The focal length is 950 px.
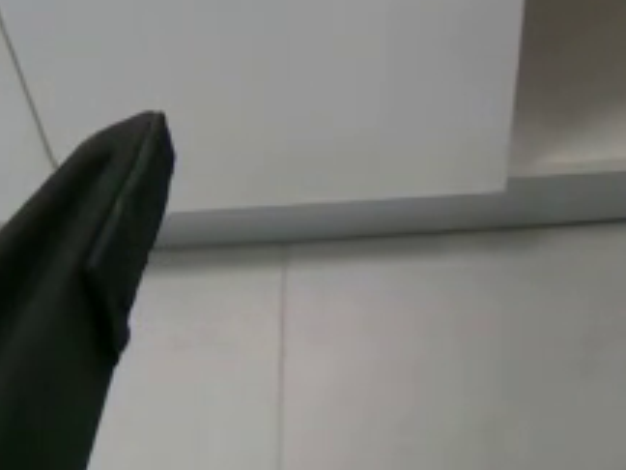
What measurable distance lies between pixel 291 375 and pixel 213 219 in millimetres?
169

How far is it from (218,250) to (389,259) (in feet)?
0.547

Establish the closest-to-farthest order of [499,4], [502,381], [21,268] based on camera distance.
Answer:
1. [21,268]
2. [499,4]
3. [502,381]

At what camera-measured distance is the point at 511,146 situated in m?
0.845

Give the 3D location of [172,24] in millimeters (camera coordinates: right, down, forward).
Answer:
(-100, -153, 709)

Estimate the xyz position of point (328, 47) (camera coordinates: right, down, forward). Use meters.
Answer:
(0.014, -0.142, 0.725)

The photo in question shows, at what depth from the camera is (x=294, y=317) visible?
891 millimetres

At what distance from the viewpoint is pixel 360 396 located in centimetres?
83.5

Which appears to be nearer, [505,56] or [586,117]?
[505,56]

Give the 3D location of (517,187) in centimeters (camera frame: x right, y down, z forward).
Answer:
(19.9, -4.5, 89.9)

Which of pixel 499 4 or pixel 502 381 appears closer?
pixel 499 4

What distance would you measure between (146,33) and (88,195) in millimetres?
626

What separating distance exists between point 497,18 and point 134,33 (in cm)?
27.0

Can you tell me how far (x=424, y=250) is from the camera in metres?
0.926

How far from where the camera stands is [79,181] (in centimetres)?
11.3

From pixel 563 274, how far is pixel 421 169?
19.1 centimetres

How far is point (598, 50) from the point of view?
36.00 inches

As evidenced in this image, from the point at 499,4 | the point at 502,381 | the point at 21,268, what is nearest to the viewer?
the point at 21,268

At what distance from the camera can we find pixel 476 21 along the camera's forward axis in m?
0.710

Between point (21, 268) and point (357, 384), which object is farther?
point (357, 384)

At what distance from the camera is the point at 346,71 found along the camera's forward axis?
74.2 cm

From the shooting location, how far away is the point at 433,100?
0.766m

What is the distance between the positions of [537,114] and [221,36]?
0.320 metres
